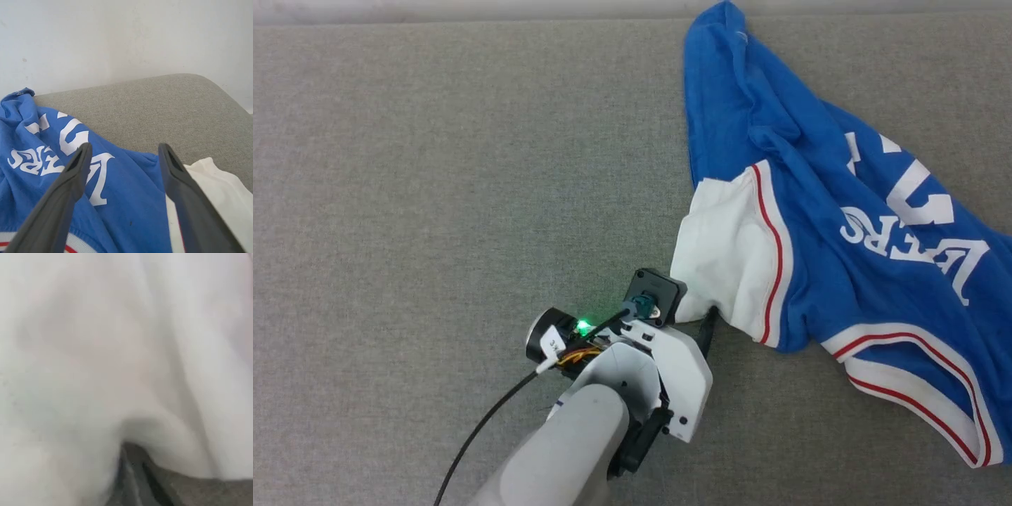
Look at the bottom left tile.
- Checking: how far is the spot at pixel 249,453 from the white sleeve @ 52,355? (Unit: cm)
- 5.0 centimetres
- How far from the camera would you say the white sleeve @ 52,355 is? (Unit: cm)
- 9.3 centimetres
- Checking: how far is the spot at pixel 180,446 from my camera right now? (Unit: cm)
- 10.6 centimetres
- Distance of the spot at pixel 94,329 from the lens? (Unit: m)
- 0.099 metres
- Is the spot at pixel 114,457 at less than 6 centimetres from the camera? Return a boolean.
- False
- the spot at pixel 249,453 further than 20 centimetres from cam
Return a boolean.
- False
